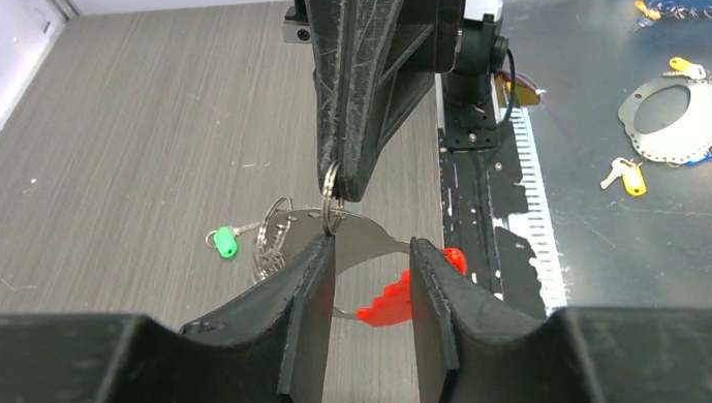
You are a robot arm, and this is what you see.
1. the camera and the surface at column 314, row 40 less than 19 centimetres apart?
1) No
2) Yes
2) Yes
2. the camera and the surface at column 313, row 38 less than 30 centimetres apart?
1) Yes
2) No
1) Yes
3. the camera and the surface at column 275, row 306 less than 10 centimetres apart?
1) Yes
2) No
1) Yes
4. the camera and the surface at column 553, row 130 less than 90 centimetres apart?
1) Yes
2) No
1) Yes
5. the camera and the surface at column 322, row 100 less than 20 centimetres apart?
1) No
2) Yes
2) Yes
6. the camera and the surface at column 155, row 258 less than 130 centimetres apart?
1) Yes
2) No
1) Yes
